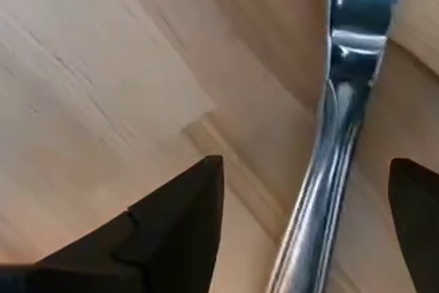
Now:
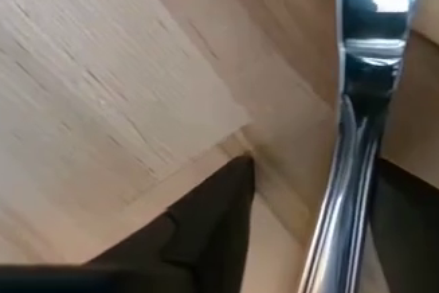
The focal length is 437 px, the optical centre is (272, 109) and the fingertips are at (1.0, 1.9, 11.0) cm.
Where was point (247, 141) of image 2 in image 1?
[212, 127]
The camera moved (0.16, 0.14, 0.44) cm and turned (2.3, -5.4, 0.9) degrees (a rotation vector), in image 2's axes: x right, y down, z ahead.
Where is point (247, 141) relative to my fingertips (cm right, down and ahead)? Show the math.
Same point in image 1: (212, 127)
Lens distortion: small
Without the rotation = (212, 127) rotated by (-2.3, 5.4, -0.9) degrees = (254, 145)
Shift in x = 254 - 247 = 7 px, too small to triangulate
Depth by eye: about 9.1 cm
Right of the camera = (x - centre x) * depth / focal length = (247 - 272) * 9.1 / 437 = -0.5 cm
Down from the camera = (y - centre y) * depth / focal length = (141 - 109) * 9.1 / 437 = 0.7 cm
Offset = (right, down, depth) - fingertips = (-0.5, 0.7, 9.1) - (1.0, 1.9, 11.0) = (-1.5, -1.2, -1.9) cm
Between the fingers? no
